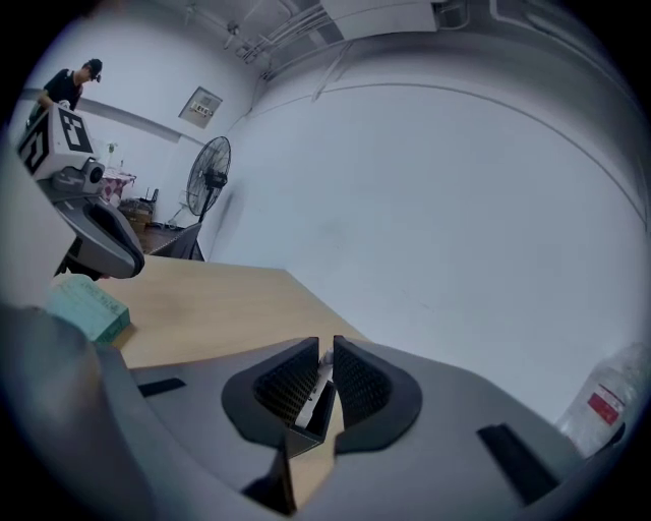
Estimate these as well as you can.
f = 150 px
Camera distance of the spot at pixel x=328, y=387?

178 mm.

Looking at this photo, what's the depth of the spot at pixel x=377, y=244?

583 mm.

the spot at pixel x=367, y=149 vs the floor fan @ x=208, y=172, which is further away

The floor fan @ x=208, y=172.

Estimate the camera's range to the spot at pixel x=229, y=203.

1319 mm.

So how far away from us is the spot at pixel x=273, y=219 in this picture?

923 mm.

